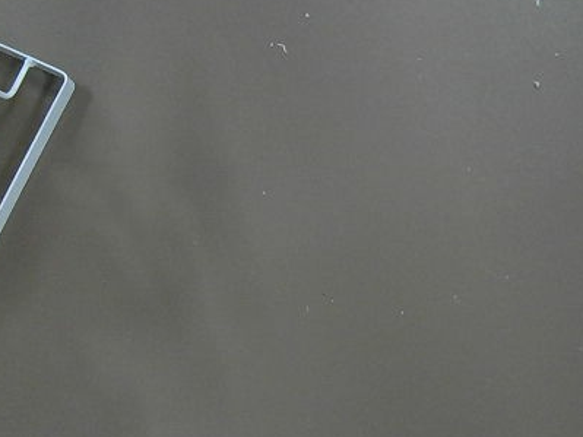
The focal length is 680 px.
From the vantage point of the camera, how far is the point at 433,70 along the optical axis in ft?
1.37

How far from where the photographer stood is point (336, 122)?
1.348 ft

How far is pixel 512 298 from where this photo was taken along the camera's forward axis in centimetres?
39.6

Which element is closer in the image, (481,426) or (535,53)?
(481,426)

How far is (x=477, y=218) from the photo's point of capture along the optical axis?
1.322 feet

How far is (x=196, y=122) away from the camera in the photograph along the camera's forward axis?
0.41 meters

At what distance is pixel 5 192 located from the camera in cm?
40.2

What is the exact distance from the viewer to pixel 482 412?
386 millimetres

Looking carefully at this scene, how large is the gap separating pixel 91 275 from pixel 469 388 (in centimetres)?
22.7

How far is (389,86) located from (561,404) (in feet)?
0.70

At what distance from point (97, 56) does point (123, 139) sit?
2.16 inches

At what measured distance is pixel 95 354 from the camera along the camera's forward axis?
0.39 meters

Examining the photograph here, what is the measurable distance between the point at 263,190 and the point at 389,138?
0.08 meters

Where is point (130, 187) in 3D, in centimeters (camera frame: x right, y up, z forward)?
(-9.5, 1.8, 40.4)

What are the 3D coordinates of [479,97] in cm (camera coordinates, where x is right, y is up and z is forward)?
(11.6, 7.4, 41.4)

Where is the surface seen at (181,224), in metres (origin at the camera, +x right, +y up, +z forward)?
(-0.064, -0.003, 0.401)

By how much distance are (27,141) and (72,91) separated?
40mm

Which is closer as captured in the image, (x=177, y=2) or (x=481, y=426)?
(x=481, y=426)

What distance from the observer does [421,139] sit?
41.0 centimetres

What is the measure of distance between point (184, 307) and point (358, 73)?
6.89 inches
